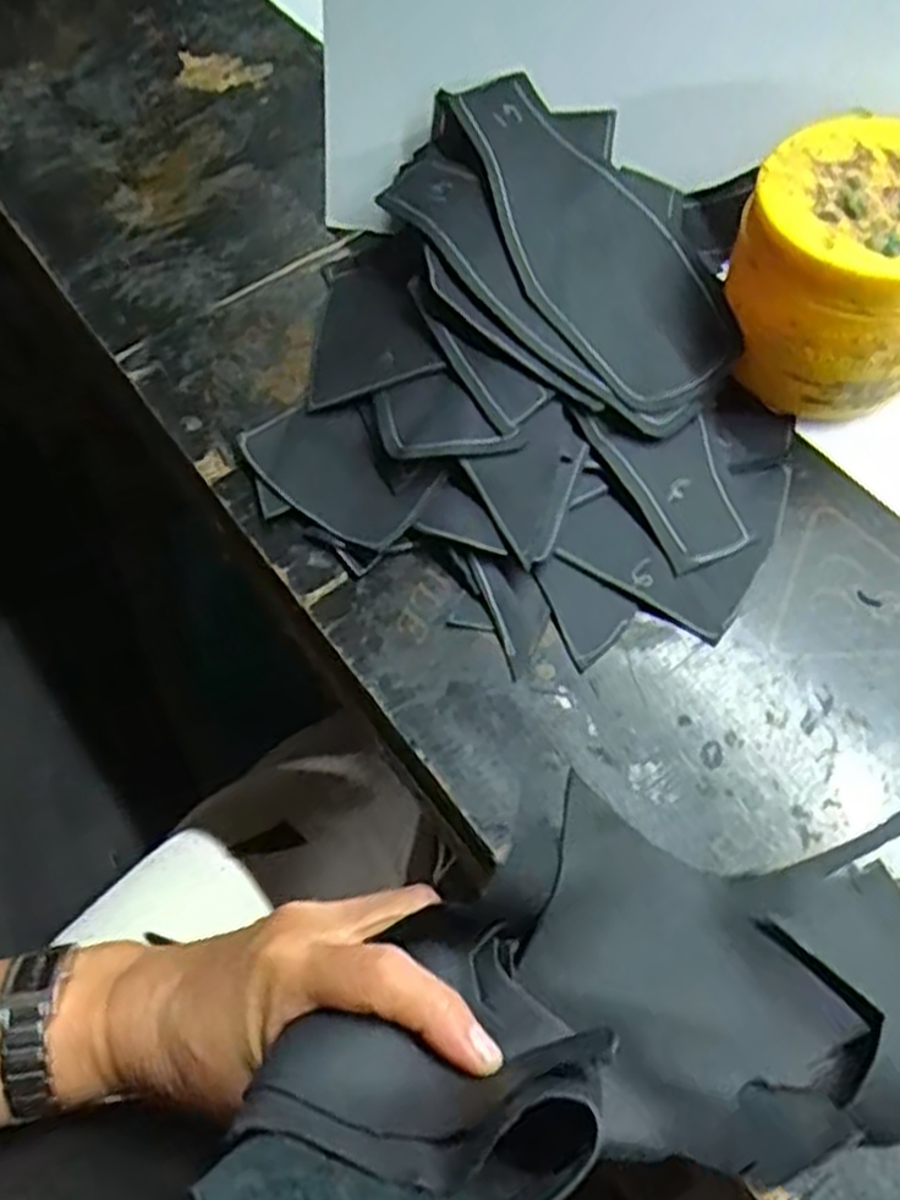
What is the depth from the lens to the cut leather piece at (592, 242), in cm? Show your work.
Opposite edges: (445, 99), (709, 382)
True size across the view ≈ 17.7 cm
Size in the image = √((709 − 445)² + (382 − 99)²) = 387 px
Focal length ≈ 930 px
Distance = focal length × true size / size in the image = 930 × 17.7 / 387 = 42.5 cm
